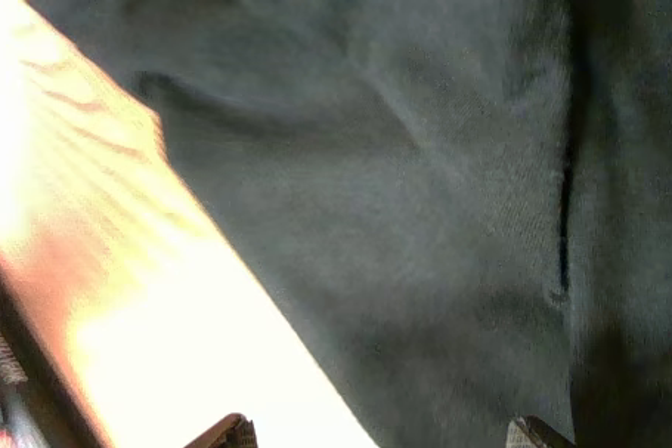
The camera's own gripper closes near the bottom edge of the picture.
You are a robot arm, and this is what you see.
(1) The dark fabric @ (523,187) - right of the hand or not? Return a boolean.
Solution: True
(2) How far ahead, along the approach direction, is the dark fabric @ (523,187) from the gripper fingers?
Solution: 32 mm.
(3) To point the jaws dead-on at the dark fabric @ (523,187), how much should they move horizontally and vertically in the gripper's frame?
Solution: 32 mm right / 43 mm up.
